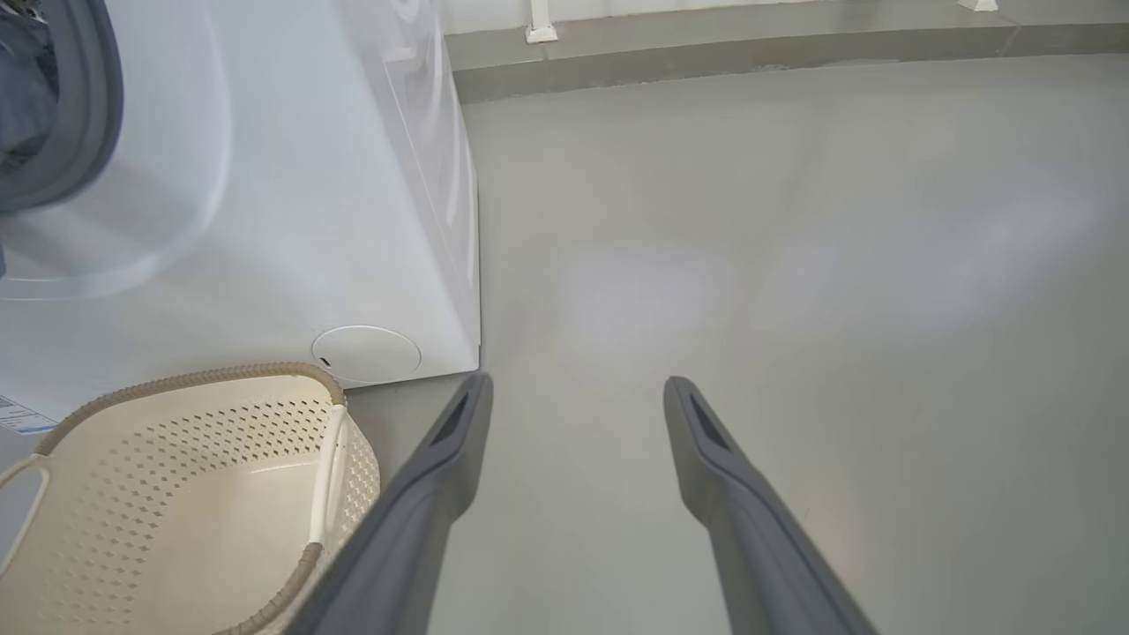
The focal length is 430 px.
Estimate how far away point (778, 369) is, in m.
0.46
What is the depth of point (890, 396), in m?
0.43
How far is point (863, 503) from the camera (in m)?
0.37
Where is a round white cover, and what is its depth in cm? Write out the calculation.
Pixel: (366, 353)
Edge pixels: (313, 354), (420, 354)
Size in pixels = 420 - 313 = 107 px
Actual size ≈ 10.0 cm
Depth = focal length * actual size / size in pixels = 430 * 10.0 / 107 = 40.2 cm
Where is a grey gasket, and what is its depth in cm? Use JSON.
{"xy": [89, 115], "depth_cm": 24.2}
